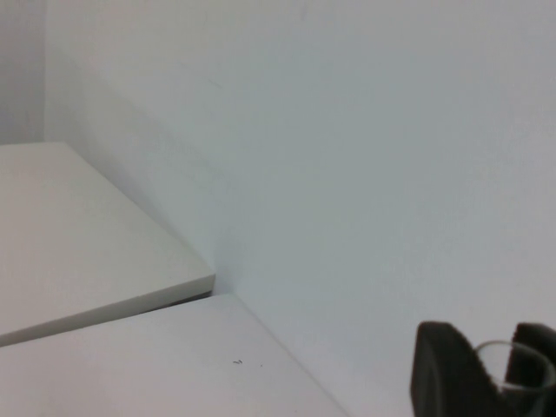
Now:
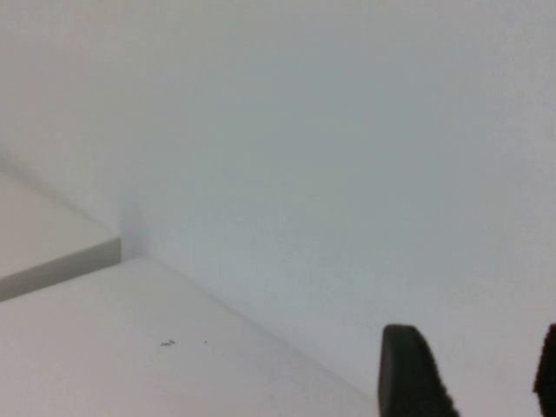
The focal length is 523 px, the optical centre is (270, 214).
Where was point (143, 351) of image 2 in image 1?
[220, 364]
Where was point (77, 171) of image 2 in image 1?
[194, 223]
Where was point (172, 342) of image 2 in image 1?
[240, 362]
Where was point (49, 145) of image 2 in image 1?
[177, 200]
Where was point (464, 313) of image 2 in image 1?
hidden
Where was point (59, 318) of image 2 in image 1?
[171, 330]
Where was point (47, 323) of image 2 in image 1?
[163, 333]
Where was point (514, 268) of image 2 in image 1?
hidden
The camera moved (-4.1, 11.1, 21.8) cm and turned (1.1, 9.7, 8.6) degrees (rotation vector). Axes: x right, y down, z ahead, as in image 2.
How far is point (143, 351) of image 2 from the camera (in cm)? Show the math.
Same point in image 1: (220, 364)
Lens distortion: small
Corrected for the turn = (220, 364) rotated by (-1.1, -9.7, -8.6) degrees = (153, 392)
Disparity in y = 392 - 351 = 41 px
Pixels from centre = 392 - 214 = 178 px
Depth = (focal length · move down - pixels from centre · move ahead) / disparity = (523 · 11.1 - 178 · 21.8) / 41 = (5805.3 - 3880.4) / 41 = 1924.9 / 41 = 46.9 cm
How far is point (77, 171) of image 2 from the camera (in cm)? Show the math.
Same point in image 1: (194, 223)
Lens distortion: small
Corrected for the turn = (194, 223) rotated by (-1.1, -9.7, -8.6) degrees = (104, 252)
Disparity in y = 252 - 171 = 81 px
Pixels from centre = 252 - 214 = 38 px
Depth = (focal length · move down - pixels from centre · move ahead) / disparity = (523 · 11.1 - 38 · 21.8) / 81 = (5805.3 - 828.4) / 81 = 4976.9 / 81 = 61.4 cm
